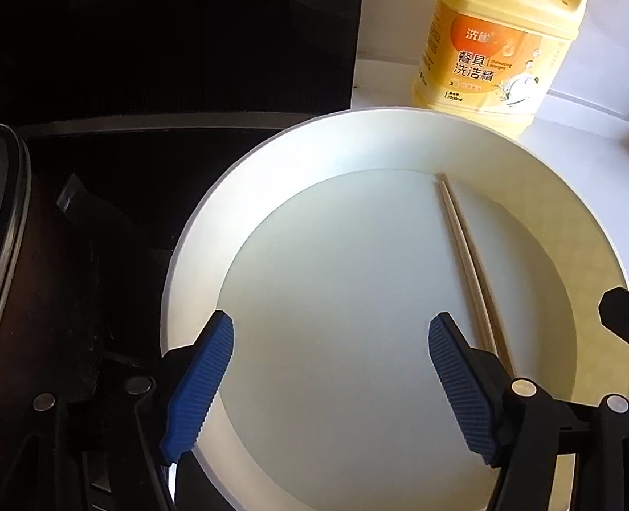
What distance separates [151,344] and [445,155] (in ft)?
0.81

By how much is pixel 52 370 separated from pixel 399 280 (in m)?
0.21

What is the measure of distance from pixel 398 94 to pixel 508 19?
0.17 meters

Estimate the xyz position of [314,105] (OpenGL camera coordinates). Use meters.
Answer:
(-0.001, 0.144, -0.315)

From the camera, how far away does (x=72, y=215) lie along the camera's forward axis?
0.22 meters

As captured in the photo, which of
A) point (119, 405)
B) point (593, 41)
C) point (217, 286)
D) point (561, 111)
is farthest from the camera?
point (561, 111)

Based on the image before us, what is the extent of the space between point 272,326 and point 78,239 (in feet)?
0.43

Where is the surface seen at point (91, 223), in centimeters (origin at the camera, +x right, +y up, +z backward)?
(-16.8, 2.0, -22.3)

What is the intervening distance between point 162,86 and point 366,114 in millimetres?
216

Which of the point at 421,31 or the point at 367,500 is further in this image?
the point at 421,31

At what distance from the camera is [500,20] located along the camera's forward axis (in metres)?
0.20

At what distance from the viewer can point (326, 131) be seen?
0.23 metres

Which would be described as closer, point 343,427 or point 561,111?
point 343,427

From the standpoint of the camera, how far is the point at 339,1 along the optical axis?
0.22 m

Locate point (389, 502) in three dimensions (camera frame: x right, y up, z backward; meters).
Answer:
(0.041, -0.144, -0.162)

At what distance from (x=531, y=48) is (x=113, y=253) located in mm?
369

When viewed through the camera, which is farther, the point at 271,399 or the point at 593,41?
the point at 593,41

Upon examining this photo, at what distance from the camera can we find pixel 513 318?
8.48 inches

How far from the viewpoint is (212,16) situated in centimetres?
23.2

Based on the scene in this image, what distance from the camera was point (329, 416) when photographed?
0.19 meters

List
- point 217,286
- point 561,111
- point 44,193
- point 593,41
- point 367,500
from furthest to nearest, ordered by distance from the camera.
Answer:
point 561,111 > point 593,41 > point 217,286 > point 367,500 > point 44,193

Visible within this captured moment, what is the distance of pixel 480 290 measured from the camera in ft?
0.72

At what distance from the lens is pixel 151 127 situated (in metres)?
0.34
